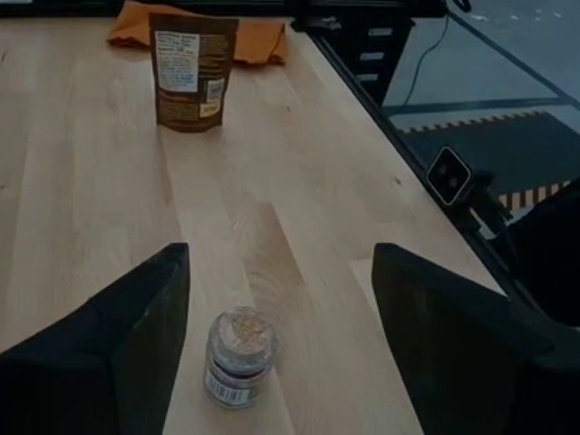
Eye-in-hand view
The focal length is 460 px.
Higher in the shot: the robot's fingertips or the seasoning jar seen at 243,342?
The robot's fingertips.

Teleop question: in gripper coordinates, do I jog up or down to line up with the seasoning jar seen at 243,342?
Down.

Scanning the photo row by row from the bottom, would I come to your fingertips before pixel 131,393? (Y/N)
N.

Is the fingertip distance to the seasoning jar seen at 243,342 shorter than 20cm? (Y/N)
Y.

